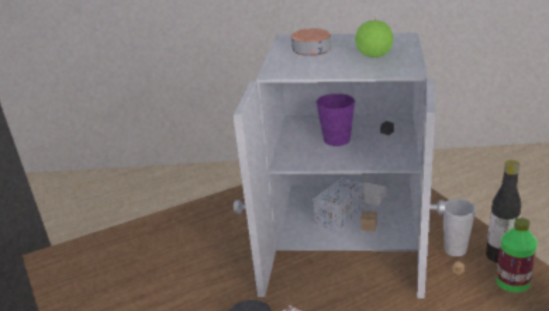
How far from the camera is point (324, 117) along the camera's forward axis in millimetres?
1303

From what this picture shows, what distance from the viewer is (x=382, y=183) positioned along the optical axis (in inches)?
61.27

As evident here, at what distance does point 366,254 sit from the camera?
1.310 meters

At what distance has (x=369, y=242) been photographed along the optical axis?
1.337 m

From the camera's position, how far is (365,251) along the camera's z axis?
132.0 centimetres
